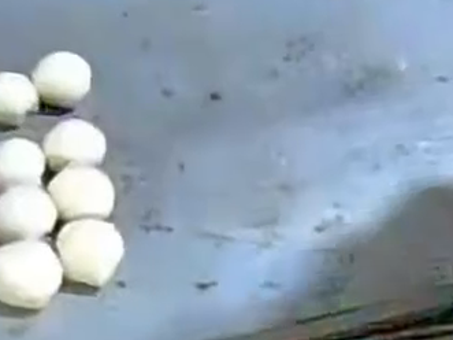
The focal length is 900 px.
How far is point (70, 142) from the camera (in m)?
0.557
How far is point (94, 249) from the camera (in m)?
0.514
